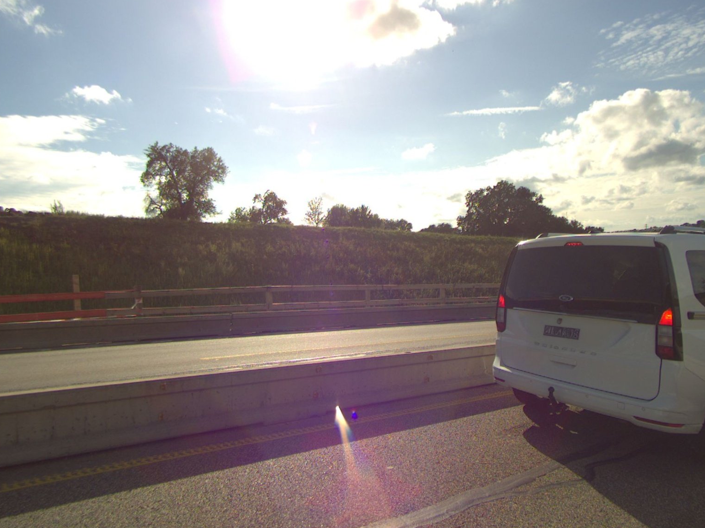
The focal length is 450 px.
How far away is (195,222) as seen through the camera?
49.8 meters

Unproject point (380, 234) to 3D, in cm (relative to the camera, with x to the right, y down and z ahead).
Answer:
(392, -405, 6387)

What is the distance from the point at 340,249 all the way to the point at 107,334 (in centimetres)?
4486

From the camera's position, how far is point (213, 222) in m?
51.2

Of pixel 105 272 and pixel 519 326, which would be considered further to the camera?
pixel 105 272

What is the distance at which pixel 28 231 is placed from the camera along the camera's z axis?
128 feet

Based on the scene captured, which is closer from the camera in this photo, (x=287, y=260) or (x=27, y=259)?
(x=27, y=259)

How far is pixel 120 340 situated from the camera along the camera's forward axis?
9.57m

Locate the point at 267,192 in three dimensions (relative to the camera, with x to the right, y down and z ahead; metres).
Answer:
(-11.95, -9.68, 62.93)

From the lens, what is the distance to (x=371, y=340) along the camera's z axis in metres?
9.09

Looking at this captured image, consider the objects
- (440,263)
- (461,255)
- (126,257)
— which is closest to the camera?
(126,257)

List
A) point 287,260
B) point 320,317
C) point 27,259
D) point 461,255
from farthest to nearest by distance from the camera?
point 461,255 > point 287,260 > point 27,259 > point 320,317

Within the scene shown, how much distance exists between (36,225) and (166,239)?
36.8ft

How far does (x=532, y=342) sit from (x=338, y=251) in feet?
169

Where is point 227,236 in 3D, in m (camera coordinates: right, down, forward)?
(-13.76, -2.94, 49.51)

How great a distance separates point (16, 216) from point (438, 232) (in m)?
54.2

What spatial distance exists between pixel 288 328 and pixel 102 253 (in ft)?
114

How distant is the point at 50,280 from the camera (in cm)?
3467

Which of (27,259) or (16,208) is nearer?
(27,259)

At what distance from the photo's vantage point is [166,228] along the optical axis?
46711mm

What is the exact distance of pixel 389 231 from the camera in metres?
65.7

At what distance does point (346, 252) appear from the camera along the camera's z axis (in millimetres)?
55061

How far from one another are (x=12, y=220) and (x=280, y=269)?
24704 millimetres
